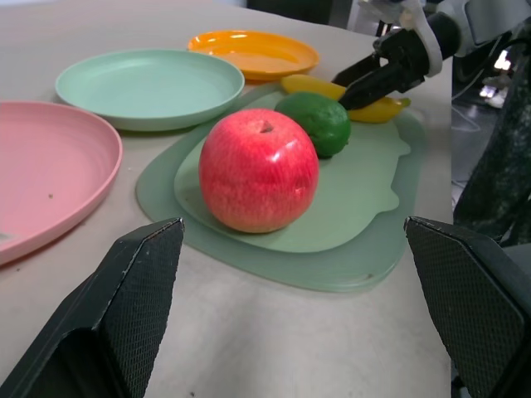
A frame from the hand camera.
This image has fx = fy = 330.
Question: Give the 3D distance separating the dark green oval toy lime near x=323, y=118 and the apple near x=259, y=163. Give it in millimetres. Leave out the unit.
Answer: 115

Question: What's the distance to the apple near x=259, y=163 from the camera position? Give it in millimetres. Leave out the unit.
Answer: 180

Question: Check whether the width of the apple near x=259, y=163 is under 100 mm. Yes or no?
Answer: yes

